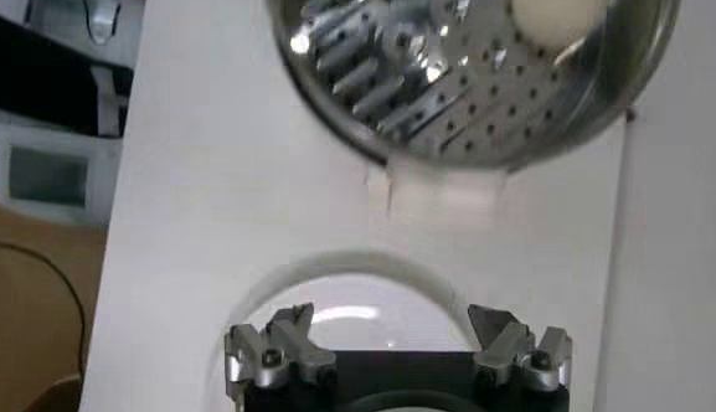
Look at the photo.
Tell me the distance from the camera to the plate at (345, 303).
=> 45.5cm.
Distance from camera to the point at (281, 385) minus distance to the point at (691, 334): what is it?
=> -33.4cm.
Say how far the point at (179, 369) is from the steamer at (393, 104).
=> 36.6cm.
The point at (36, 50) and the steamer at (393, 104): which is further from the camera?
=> The point at (36, 50).
